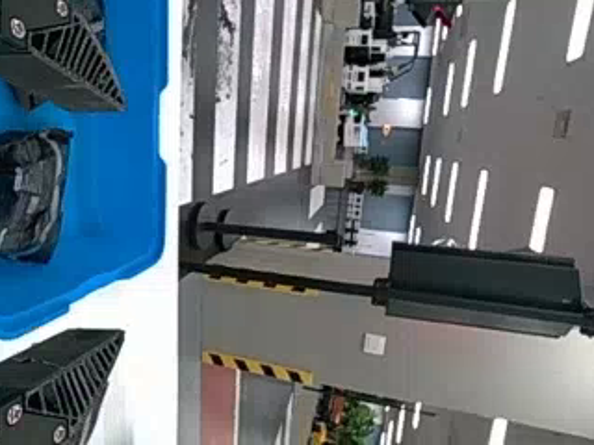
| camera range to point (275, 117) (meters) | 4.15 |
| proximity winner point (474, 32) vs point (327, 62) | point (327, 62) |
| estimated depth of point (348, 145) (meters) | 9.62 |
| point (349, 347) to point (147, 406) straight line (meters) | 2.10 |
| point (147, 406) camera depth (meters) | 0.62 |
